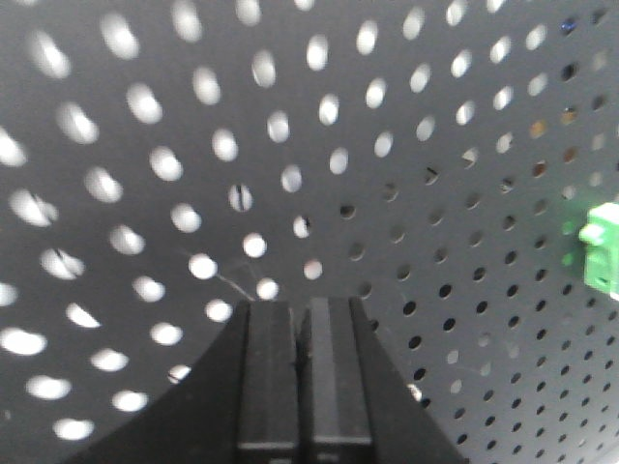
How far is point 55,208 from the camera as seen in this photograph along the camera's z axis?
11.5cm

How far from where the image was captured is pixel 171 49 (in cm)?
11.6

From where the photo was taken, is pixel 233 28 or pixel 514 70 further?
pixel 514 70

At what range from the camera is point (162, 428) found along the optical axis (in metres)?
0.07

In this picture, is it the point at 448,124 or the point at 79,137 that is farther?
the point at 448,124

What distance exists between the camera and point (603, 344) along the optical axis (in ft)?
0.76

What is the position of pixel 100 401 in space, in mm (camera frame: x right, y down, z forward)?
(-56, 54, 134)

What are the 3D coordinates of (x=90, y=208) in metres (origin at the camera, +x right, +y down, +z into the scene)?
(-0.052, -0.001, 0.118)

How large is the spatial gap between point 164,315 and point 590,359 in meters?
0.21

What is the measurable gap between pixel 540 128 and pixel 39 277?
165 millimetres

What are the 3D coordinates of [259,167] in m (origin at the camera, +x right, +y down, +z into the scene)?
(-0.011, -0.012, 0.132)

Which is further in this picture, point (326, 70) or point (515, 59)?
point (515, 59)

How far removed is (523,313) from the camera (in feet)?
0.65

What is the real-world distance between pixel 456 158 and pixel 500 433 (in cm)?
13.9

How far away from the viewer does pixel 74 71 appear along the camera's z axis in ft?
0.36

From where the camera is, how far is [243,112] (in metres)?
0.13

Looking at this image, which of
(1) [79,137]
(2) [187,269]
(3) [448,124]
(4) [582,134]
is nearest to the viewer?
(1) [79,137]

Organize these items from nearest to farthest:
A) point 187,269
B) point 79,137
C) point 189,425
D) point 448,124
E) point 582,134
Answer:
point 189,425
point 79,137
point 187,269
point 448,124
point 582,134

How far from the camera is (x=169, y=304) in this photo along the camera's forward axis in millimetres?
134

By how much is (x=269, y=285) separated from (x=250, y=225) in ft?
0.07

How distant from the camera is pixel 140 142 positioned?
118 millimetres

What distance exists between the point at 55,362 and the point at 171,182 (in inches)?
2.24

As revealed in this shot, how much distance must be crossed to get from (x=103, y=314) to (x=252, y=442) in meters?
0.07
